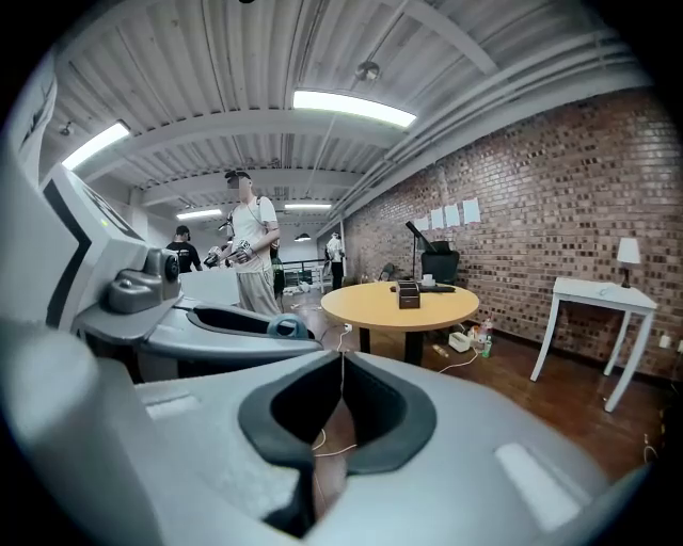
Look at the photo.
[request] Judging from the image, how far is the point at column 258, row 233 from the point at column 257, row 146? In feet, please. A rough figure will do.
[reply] Roughly 7 feet
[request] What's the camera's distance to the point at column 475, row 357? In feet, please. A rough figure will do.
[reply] Roughly 4 feet
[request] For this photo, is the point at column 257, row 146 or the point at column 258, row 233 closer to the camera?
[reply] The point at column 258, row 233
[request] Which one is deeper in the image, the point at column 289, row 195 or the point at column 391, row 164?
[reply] The point at column 289, row 195
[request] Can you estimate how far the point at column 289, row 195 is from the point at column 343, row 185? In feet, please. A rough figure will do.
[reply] Roughly 6 feet
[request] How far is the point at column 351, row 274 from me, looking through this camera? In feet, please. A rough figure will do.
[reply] Roughly 18 feet
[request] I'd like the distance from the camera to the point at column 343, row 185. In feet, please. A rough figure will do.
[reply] Roughly 12 feet
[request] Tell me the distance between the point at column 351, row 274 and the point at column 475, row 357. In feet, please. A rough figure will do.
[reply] Roughly 15 feet
